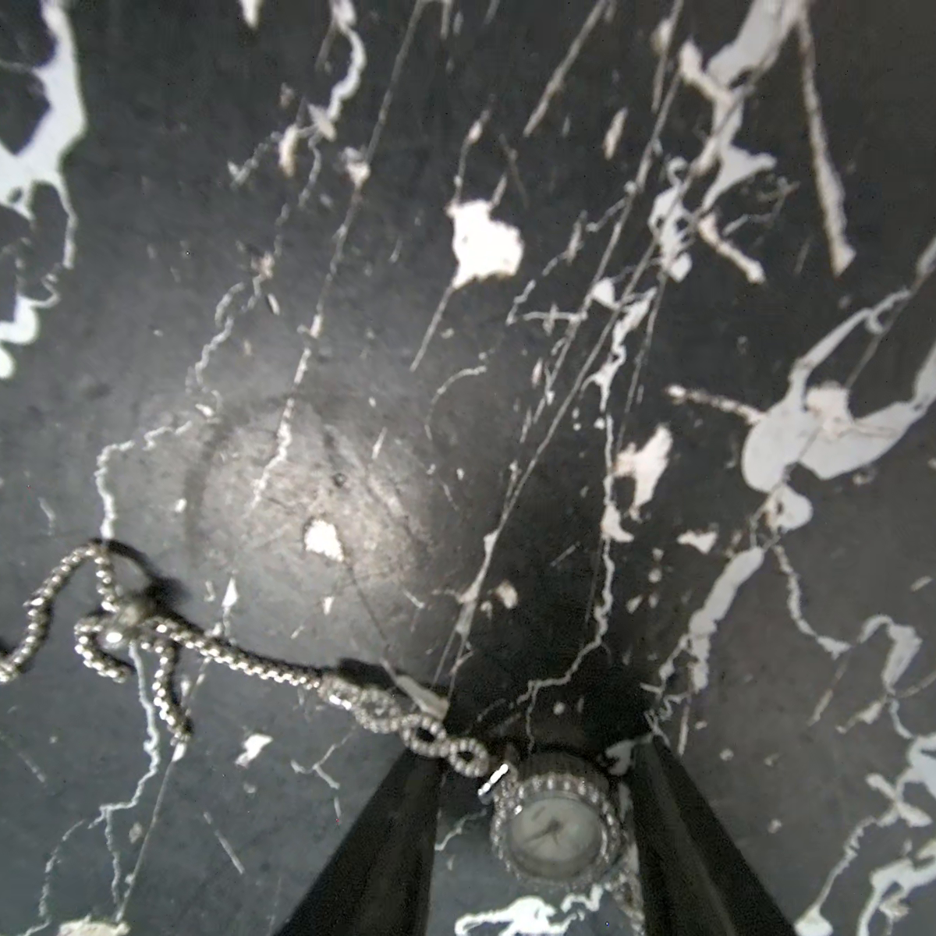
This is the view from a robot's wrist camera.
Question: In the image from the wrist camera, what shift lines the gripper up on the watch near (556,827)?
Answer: 0.2 cm to the right, then 0.6 cm down

